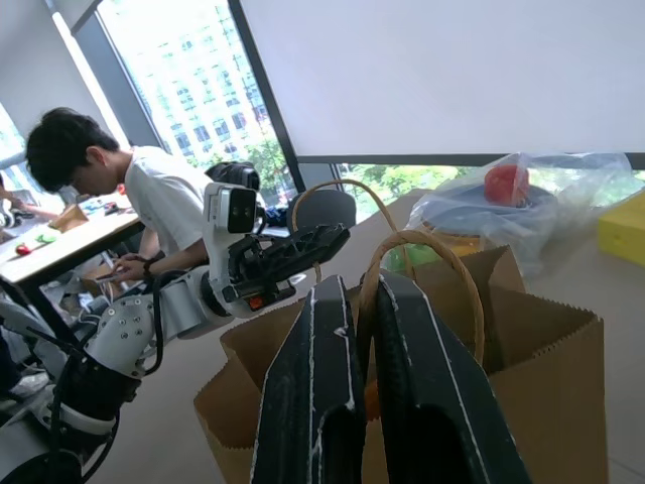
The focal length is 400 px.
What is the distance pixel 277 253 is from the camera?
0.335m

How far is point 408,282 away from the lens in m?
0.087

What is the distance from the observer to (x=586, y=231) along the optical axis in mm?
506

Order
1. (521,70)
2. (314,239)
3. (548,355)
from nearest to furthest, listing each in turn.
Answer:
(548,355) < (314,239) < (521,70)

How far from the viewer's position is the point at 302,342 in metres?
0.069

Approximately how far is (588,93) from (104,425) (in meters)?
0.763

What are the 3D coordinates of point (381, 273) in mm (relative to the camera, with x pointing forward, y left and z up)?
(91, -15, -7)

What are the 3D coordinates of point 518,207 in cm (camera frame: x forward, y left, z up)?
(49.4, -25.2, 4.3)

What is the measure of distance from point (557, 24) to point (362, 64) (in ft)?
1.494

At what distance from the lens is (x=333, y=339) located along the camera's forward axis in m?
0.069

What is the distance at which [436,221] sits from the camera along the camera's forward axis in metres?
0.542

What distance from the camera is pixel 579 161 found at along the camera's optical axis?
0.539m

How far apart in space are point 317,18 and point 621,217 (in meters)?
0.844

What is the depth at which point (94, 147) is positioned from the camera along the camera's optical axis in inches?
42.85

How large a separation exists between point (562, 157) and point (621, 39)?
177mm

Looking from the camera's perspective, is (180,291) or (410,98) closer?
(180,291)

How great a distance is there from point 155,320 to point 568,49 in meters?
0.685

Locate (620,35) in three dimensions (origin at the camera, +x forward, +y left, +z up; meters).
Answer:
(0.538, -0.414, 0.282)

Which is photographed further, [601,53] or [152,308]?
[601,53]

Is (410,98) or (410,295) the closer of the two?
(410,295)

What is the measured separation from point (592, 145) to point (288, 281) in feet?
1.881

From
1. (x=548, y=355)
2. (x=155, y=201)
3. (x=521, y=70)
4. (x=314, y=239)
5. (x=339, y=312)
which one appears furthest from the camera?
(x=155, y=201)

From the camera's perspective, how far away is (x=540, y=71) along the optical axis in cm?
64.6
